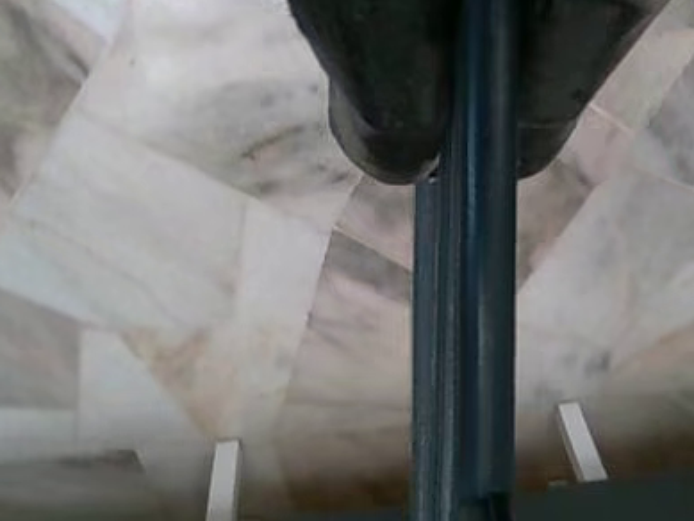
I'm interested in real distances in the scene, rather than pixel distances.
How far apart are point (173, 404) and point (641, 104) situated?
839 mm

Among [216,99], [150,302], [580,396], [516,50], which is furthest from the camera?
[580,396]

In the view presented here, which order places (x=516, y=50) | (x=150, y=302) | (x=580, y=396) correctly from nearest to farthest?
(x=516, y=50), (x=150, y=302), (x=580, y=396)

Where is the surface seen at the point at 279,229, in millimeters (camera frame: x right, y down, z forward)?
(-88, -43, 982)

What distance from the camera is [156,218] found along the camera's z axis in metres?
0.96

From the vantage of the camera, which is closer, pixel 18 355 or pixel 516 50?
pixel 516 50

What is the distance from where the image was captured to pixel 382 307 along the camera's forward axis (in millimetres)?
1086

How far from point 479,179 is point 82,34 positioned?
0.83 m

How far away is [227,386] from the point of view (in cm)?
117.2

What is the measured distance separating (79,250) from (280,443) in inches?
19.45

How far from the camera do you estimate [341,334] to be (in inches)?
43.94

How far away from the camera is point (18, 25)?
0.80m

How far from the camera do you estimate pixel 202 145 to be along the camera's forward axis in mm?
899

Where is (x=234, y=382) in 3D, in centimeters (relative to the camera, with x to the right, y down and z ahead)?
(-17.2, 19.0, 116.8)

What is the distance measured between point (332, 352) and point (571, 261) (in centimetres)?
39.4

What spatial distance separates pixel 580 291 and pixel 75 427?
82.8 cm

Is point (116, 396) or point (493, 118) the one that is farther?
point (116, 396)

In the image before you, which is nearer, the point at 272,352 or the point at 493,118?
the point at 493,118

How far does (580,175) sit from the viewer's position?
0.95 metres

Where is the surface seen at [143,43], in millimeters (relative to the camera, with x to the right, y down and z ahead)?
(-223, -242, 816)

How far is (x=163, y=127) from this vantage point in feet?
2.90

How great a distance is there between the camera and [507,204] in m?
0.07

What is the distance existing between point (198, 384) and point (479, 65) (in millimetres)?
1146
